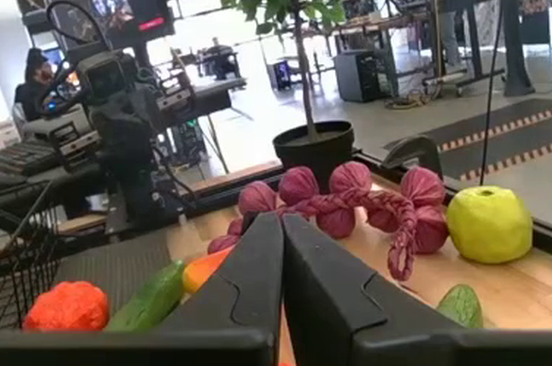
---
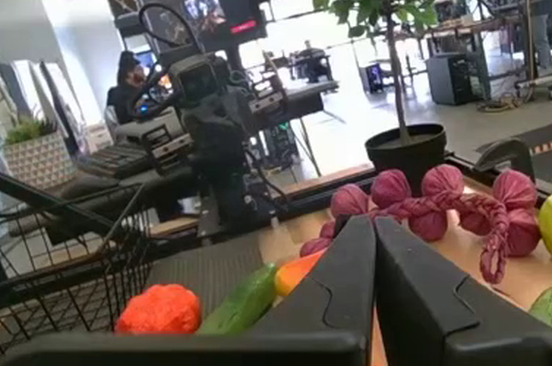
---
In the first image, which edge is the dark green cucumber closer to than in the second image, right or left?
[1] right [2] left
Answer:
[2] left
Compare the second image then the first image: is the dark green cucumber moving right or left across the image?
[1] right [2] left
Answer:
[2] left
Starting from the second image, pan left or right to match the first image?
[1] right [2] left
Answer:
[1] right
